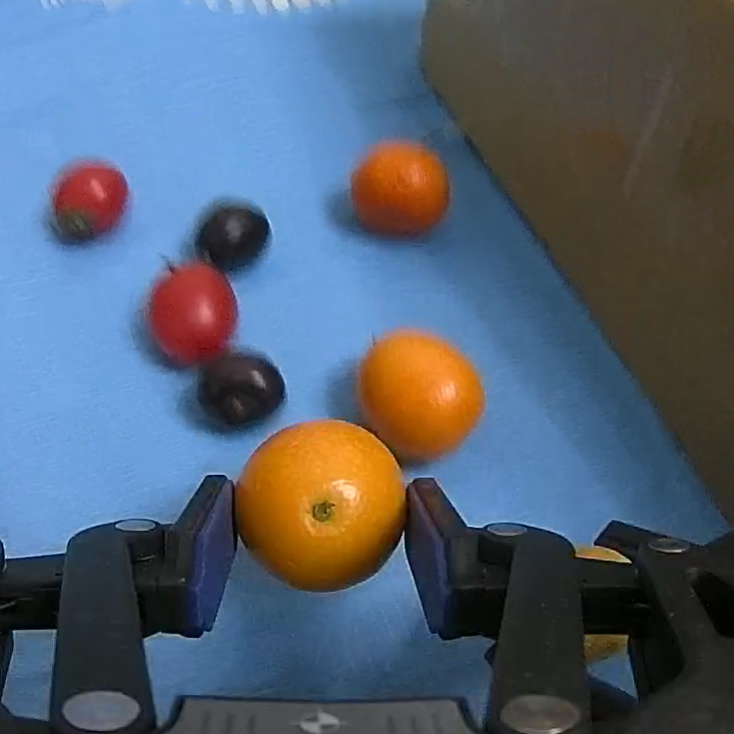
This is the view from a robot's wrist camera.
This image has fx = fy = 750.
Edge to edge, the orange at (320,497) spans 3.3 cm.
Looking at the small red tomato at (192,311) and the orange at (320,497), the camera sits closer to the orange.
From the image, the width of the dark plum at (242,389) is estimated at 2.6 cm.
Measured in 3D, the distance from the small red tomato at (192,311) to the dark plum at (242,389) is 3.4 cm.
